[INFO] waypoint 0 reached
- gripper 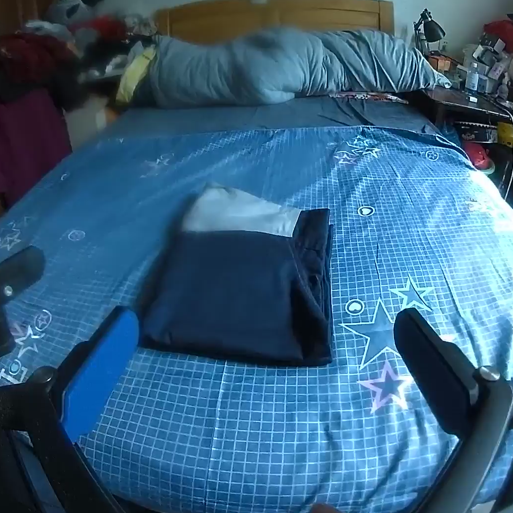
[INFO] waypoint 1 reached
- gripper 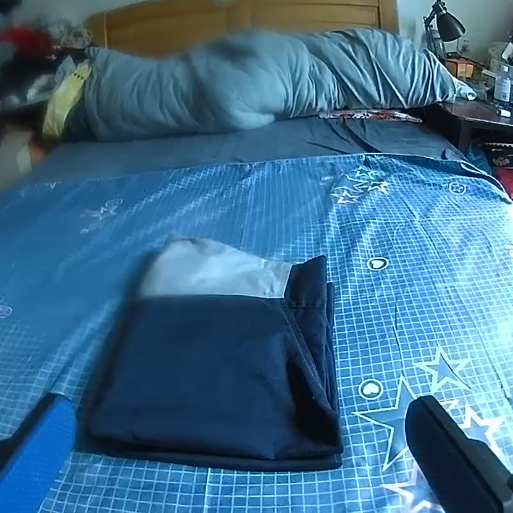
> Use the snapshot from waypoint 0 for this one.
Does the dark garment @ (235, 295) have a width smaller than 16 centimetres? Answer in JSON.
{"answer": false}
